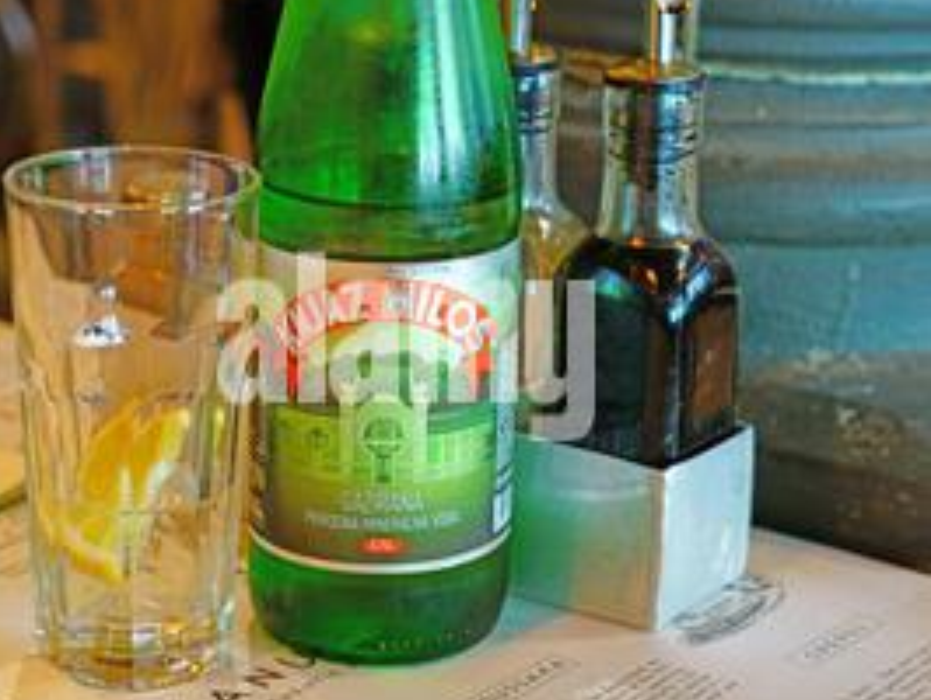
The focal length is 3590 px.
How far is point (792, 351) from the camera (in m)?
1.14
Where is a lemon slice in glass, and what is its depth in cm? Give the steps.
Location: (120, 488)
Opposite edges: (85, 572), (152, 404)
Span in the image = sqrt((152 - 85)^2 + (572 - 404)^2) = 181 px
Real span: about 5.0 cm
Distance from the camera = focal length * real span / span in the image = 3590 * 5.0 / 181 = 99.2 cm
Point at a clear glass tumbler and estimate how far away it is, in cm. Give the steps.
Location: (131, 400)
Opposite edges: (131, 148), (138, 687)
Span in the image = sqrt((138 - 131)^2 + (687 - 148)^2) = 539 px
Real span: about 14.8 cm
Distance from the camera = focal length * real span / span in the image = 3590 * 14.8 / 539 = 98.6 cm
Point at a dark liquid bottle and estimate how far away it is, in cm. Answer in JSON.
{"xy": [659, 257], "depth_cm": 99.5}
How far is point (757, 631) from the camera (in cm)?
102.1
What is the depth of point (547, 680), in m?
0.99
